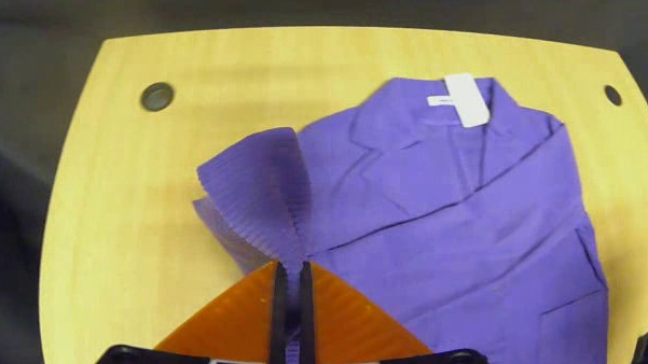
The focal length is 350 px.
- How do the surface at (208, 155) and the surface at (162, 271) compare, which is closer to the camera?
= surface at (162, 271)
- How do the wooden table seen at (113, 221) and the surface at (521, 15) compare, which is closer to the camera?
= wooden table seen at (113, 221)
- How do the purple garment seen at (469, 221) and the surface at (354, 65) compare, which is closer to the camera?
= purple garment seen at (469, 221)
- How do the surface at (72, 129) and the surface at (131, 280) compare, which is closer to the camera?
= surface at (131, 280)
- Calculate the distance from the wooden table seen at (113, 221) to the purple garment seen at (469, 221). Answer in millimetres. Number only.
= 458
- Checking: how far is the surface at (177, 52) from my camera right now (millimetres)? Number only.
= 492
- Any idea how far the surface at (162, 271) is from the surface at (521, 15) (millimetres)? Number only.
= 714
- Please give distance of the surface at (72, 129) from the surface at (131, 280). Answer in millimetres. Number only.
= 286
